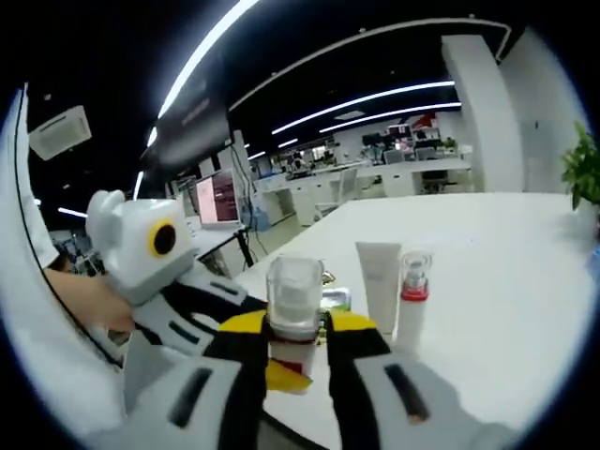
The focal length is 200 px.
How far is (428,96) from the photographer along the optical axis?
3.56 m

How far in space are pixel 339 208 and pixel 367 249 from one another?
951 millimetres

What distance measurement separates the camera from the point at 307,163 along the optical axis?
521.7cm

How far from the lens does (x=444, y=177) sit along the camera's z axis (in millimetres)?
2492

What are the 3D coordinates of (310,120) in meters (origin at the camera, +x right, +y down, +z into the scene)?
(0.363, -2.956, 5.070)

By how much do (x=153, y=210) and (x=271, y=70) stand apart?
11.041 ft

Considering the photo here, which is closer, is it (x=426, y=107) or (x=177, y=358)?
(x=177, y=358)

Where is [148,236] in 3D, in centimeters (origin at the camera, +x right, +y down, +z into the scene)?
(-9.5, 0.8, 9.8)

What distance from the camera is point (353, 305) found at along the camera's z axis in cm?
38.1

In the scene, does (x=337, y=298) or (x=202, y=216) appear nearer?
(x=337, y=298)

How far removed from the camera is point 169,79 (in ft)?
5.45

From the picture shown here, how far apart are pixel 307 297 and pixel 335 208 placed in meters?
2.10

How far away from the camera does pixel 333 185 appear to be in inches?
103.58

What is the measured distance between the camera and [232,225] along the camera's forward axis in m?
0.76

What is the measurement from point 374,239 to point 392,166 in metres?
2.62

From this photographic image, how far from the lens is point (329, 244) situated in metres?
0.72

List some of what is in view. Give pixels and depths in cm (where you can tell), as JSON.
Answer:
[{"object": "dark ceiling", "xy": [112, 46]}, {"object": "monitor", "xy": [215, 200], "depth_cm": 80.2}]

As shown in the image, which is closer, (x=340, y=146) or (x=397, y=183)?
(x=397, y=183)
